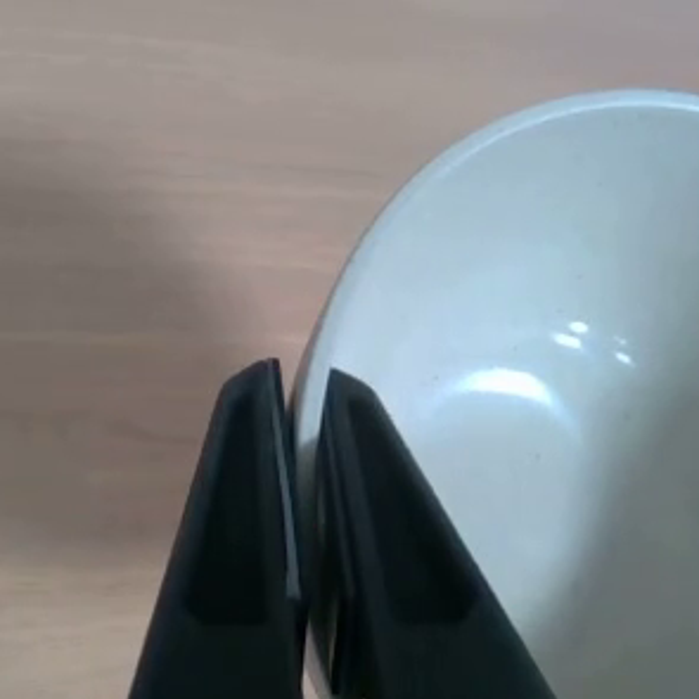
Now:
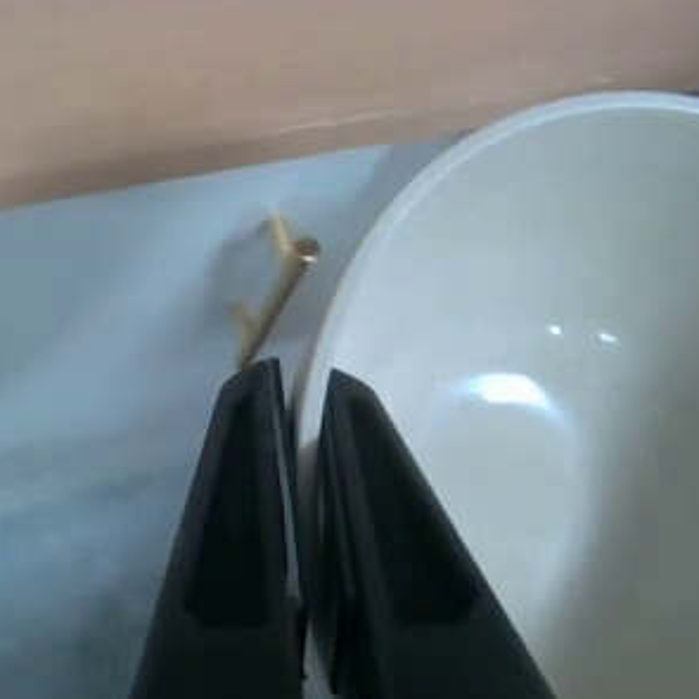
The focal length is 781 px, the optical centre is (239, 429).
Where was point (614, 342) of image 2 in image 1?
moved
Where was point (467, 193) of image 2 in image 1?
moved
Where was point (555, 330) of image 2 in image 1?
moved
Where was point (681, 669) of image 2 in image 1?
out of view
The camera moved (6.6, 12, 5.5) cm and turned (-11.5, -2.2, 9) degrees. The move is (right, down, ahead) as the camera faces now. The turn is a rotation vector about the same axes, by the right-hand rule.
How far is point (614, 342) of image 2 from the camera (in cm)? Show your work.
In image 1: it moved, so can't triangulate
Depth by eye ≈ 17.6 cm
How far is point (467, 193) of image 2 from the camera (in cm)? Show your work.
In image 1: it moved, so can't triangulate
Depth by eye ≈ 14.3 cm
